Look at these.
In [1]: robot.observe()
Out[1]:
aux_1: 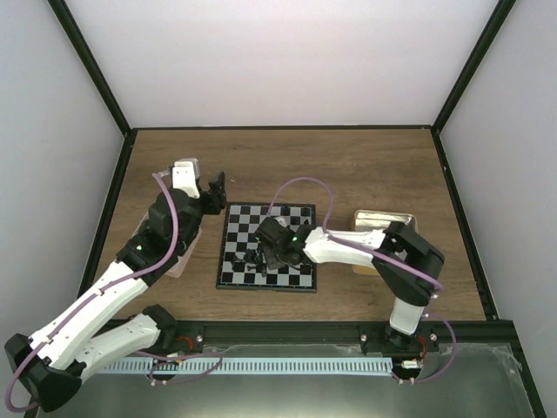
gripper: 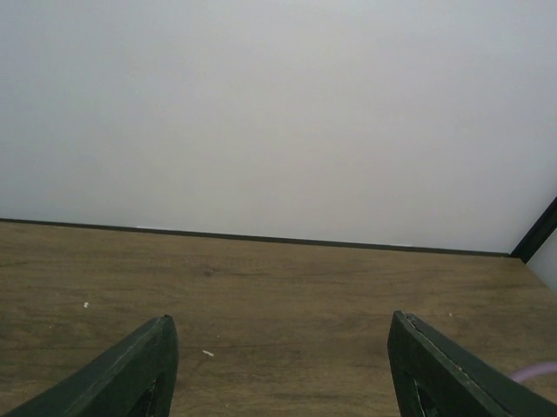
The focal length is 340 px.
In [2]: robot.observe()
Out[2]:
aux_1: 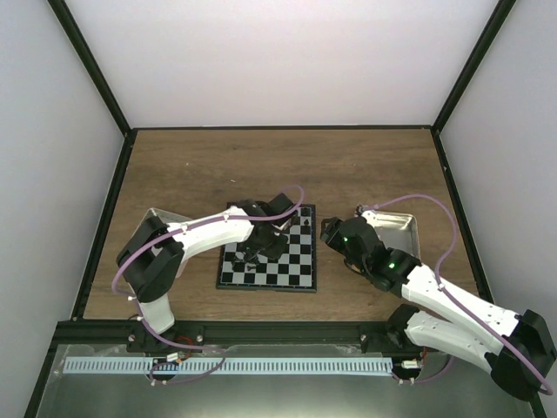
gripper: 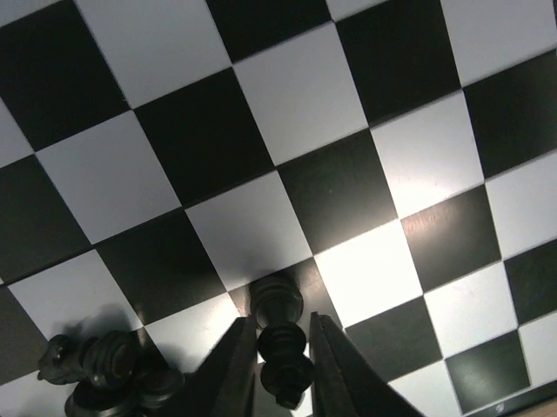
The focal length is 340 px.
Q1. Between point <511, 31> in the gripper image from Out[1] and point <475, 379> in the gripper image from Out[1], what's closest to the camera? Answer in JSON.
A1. {"value": "point <475, 379> in the gripper image from Out[1]"}

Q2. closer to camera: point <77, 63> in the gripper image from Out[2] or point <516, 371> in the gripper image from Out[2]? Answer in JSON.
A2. {"value": "point <77, 63> in the gripper image from Out[2]"}

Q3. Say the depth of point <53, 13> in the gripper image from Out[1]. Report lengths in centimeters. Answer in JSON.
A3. {"value_cm": 43.5}

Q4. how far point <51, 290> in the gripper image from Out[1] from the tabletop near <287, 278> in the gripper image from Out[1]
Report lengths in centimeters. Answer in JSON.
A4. {"value_cm": 35.5}

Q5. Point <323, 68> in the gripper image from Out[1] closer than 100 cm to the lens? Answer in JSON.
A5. {"value": true}

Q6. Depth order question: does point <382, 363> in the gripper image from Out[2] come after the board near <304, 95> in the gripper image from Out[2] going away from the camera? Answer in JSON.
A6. {"value": true}

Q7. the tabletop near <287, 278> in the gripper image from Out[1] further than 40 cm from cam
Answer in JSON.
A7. {"value": true}

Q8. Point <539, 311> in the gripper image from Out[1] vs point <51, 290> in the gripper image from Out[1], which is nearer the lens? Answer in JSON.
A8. {"value": "point <51, 290> in the gripper image from Out[1]"}

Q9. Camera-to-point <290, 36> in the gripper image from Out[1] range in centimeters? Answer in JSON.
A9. {"value_cm": 49.4}

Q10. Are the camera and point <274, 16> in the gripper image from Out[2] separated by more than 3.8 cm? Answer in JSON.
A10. {"value": true}

